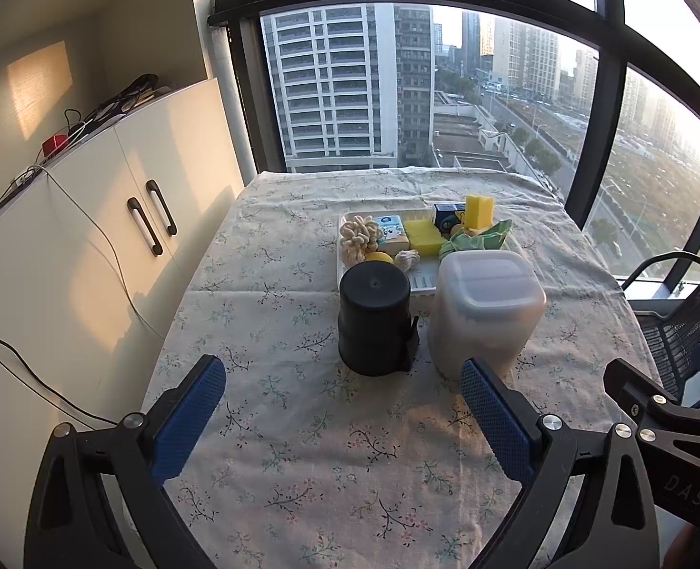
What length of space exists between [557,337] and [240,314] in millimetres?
465

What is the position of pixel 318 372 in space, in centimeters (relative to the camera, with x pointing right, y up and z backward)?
(-3.8, -10.6, -34.3)

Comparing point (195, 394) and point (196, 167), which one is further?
point (196, 167)

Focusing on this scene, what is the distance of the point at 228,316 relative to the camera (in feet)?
1.335

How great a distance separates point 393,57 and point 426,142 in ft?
1.077

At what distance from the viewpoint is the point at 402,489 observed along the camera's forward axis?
0.242 meters

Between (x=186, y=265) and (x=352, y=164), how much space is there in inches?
27.52

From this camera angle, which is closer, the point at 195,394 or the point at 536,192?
the point at 195,394

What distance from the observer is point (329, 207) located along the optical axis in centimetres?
58.3

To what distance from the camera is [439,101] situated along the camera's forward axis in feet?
2.658

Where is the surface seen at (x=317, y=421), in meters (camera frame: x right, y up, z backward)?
(-0.035, -0.152, -0.301)

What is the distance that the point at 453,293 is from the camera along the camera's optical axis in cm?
26.3

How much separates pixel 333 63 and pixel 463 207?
689mm

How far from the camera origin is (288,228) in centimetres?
54.3

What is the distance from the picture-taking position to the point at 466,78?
72.6 cm

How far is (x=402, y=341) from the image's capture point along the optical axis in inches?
11.97
